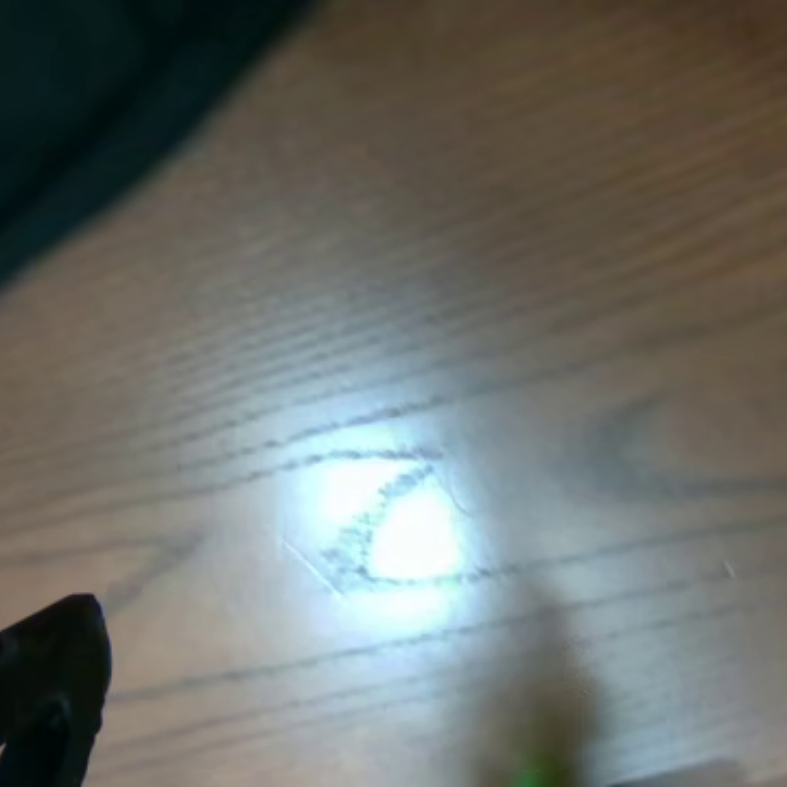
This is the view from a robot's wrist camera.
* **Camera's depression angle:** 69°
